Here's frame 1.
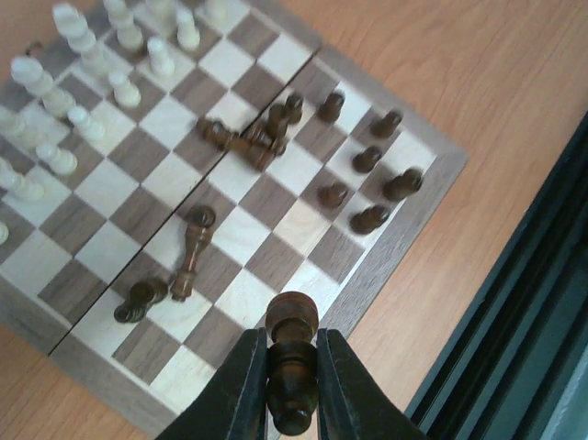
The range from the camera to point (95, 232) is 229 mm.
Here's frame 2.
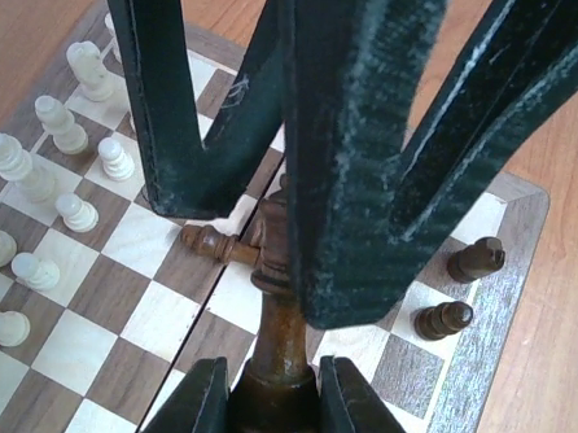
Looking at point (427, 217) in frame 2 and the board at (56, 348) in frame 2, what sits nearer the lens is point (427, 217) in frame 2.
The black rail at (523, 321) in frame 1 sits 287 mm from the camera.
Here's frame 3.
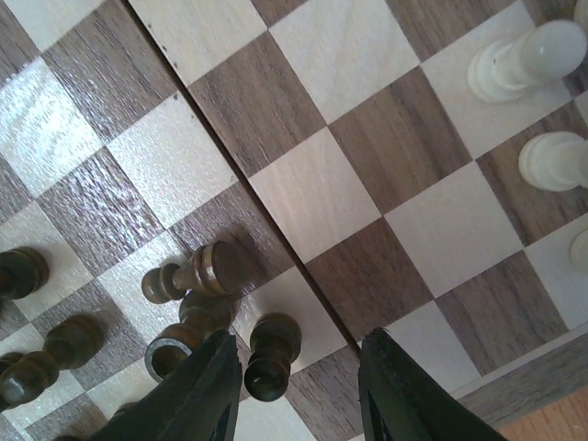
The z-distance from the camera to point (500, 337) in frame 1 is 291 mm.
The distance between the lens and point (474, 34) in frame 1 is 328 mm.
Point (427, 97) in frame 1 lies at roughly 310 mm from the camera.
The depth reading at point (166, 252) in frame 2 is 254 mm.
